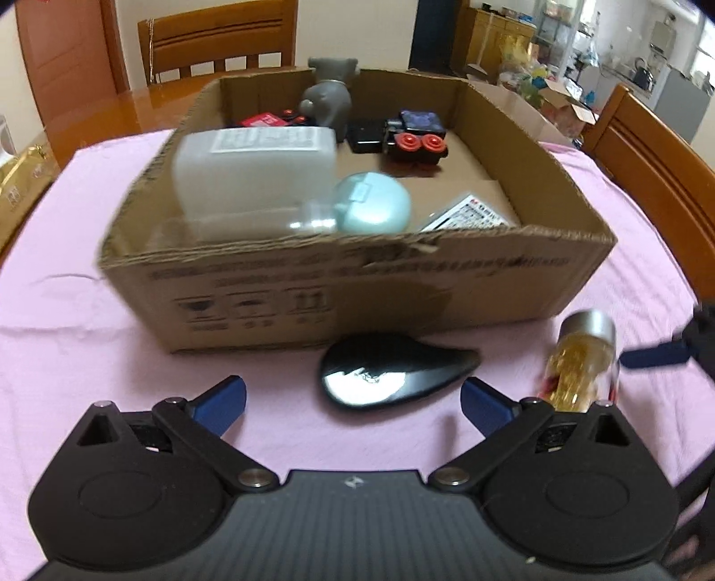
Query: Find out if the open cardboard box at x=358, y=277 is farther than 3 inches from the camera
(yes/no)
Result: Yes.
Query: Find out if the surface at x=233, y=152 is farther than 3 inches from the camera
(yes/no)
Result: Yes.
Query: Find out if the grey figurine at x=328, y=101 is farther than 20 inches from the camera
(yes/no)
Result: No.
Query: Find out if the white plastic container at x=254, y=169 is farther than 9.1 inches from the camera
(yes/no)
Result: No.
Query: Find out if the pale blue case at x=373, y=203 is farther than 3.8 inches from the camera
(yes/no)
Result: Yes.
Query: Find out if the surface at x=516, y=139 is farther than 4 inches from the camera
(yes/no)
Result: Yes.
